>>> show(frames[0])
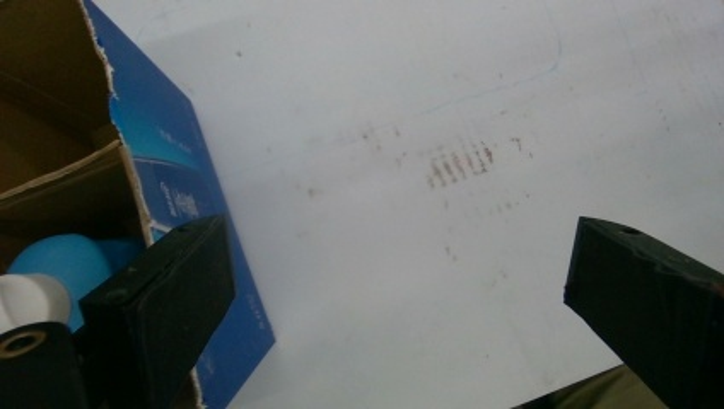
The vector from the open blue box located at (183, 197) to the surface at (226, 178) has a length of 11.4 centimetres.
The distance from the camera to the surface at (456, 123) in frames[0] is 37.2 centimetres.
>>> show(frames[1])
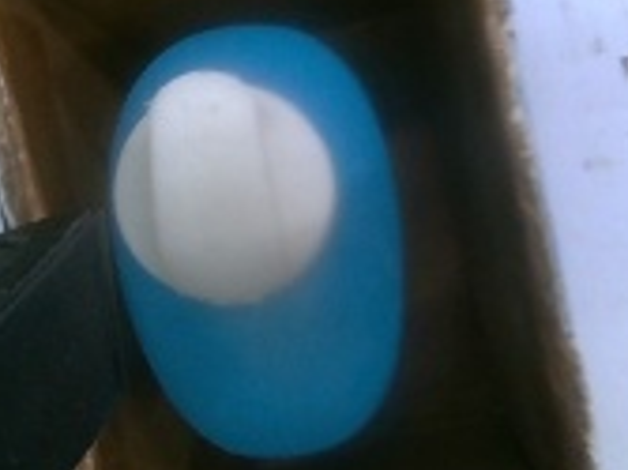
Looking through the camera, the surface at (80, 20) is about 20.9 centimetres away.
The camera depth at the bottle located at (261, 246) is 11.8 centimetres.
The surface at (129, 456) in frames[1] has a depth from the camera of 18.1 centimetres.
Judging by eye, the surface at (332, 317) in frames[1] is 14.0 centimetres from the camera.
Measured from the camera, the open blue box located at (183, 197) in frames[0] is 24.2 centimetres away.
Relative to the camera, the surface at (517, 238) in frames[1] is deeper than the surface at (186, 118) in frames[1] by 5.0 centimetres.
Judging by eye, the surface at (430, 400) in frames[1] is 30.1 centimetres from the camera.
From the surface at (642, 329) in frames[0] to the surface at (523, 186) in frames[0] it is 31.9 centimetres.
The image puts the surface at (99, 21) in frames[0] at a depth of 20.9 centimetres.
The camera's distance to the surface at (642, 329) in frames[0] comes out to 7.3 centimetres.
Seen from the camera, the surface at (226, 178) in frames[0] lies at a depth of 35.3 centimetres.
